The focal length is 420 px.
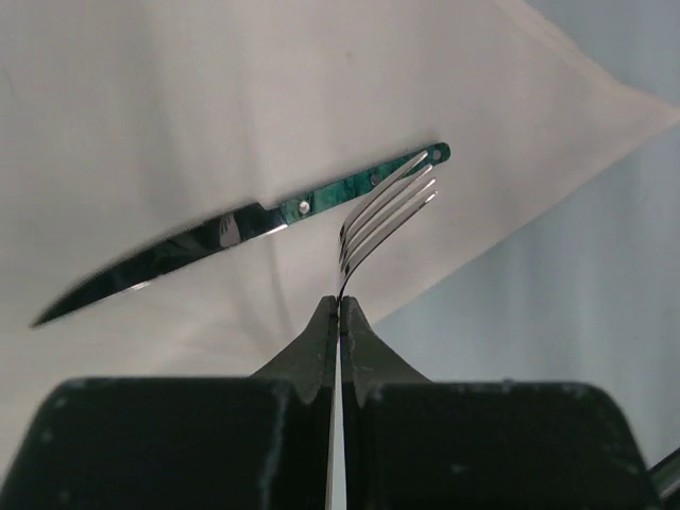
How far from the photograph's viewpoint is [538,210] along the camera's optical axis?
313 millimetres

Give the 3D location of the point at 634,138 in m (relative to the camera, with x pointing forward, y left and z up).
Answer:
(0.362, -0.257, 0.106)

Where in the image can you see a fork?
(387, 207)

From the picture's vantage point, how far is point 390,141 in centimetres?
24.3

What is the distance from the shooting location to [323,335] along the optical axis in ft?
0.349

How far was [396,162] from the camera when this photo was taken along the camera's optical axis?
24.5 centimetres

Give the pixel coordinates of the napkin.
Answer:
(191, 96)

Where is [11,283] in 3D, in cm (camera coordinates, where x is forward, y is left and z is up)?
(16.5, 13.4, -1.0)

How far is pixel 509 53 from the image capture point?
0.280 meters

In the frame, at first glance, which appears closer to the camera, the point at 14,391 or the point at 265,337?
the point at 14,391

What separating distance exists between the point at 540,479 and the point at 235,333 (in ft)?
0.643

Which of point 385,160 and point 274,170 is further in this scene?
point 385,160

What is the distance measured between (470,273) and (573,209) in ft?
0.389

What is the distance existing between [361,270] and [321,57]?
0.386ft

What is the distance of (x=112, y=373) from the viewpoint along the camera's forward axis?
18.7 centimetres

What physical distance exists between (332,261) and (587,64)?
263mm

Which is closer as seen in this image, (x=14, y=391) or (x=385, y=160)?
(x=14, y=391)

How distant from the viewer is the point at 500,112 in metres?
0.283

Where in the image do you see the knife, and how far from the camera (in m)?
[244, 222], 0.207 m

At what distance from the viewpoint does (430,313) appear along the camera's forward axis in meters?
0.276
